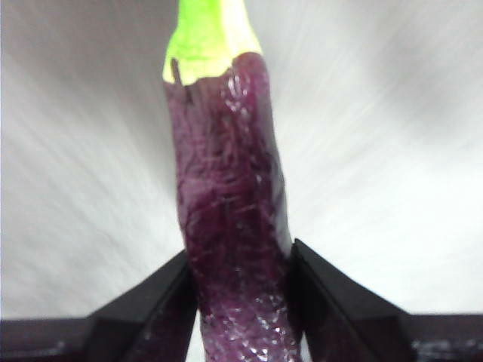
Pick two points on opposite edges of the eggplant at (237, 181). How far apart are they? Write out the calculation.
Physical span ≈ 2.9 cm
Edges: (177, 188), (282, 176)
Span in the image = √((282 − 177)² + (188 − 176)²) = 106 px
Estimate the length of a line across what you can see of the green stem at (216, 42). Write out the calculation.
Physical span ≈ 2.3 cm
Edges: (169, 42), (258, 42)
Span in the image = 258 − 169 = 89 px
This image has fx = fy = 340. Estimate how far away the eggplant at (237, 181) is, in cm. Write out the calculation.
Depth = focal length × physical span ÷ span in the image = 340 × 2.9 ÷ 106 = 9.3 cm
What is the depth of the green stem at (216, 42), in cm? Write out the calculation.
Depth = focal length × physical span ÷ span in the image = 340 × 2.3 ÷ 89 = 8.8 cm
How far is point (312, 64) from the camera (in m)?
0.23
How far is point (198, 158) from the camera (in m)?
0.09
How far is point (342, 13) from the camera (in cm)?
22.1
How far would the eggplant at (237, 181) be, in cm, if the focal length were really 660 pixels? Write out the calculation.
Depth = focal length × physical span ÷ span in the image = 660 × 2.9 ÷ 106 = 18.1 cm
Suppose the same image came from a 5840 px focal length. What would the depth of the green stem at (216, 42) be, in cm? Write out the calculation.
Depth = focal length × physical span ÷ span in the image = 5840 × 2.3 ÷ 89 = 150.9 cm
